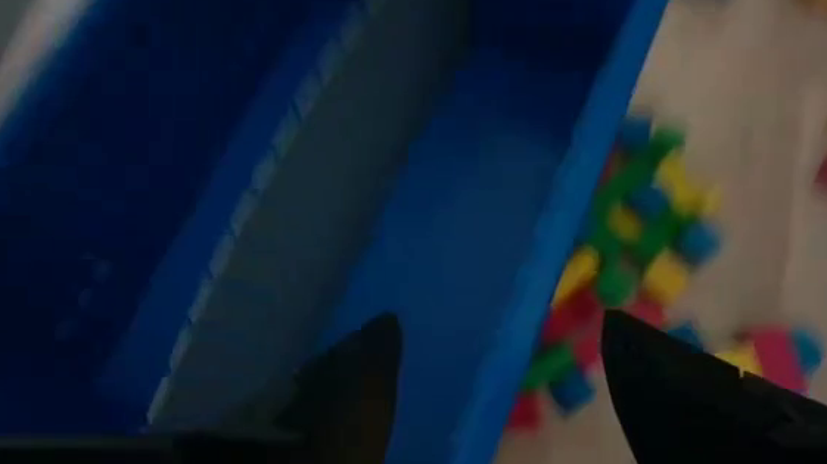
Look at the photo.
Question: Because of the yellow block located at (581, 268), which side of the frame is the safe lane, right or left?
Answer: left

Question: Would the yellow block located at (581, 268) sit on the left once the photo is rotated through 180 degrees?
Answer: yes

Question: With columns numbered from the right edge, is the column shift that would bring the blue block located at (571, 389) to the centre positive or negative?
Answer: positive

